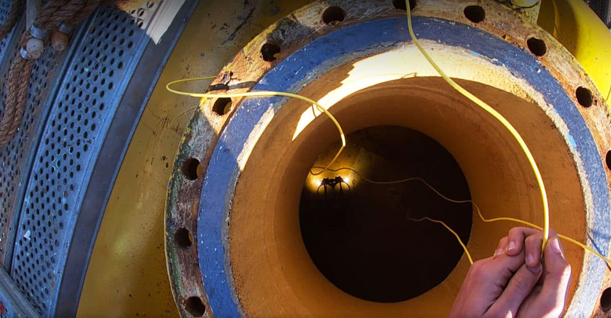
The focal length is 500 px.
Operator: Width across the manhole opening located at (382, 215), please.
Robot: 0.57 m wide.
